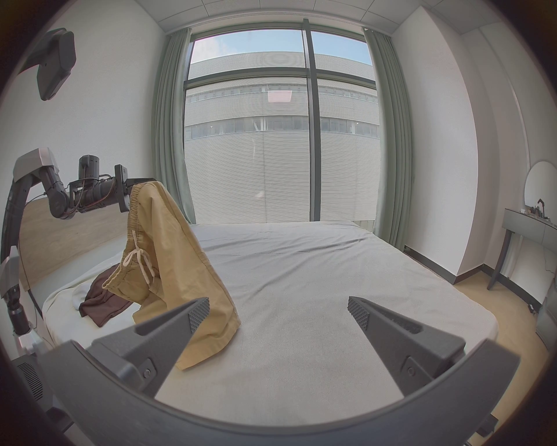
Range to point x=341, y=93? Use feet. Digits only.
4

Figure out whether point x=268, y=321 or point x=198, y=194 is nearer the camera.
point x=268, y=321

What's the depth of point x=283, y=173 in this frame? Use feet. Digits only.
5

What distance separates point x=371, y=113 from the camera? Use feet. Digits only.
4

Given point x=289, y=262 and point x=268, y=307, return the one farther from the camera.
point x=289, y=262

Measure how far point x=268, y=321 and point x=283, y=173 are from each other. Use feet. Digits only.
5

